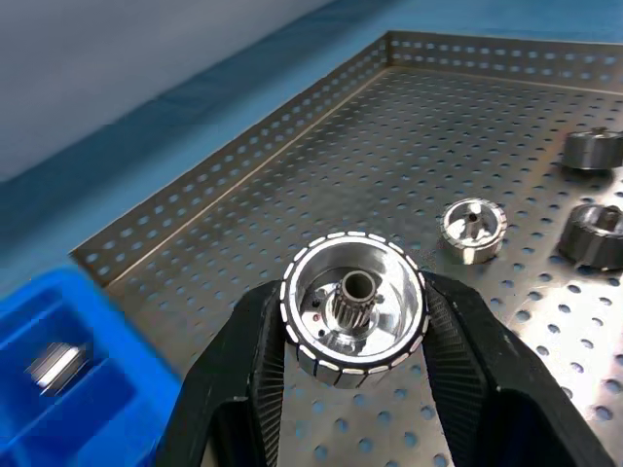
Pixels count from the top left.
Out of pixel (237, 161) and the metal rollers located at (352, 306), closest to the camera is the metal rollers located at (352, 306).
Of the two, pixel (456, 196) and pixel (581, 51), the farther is pixel (581, 51).
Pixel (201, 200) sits 32.0 cm from the camera.
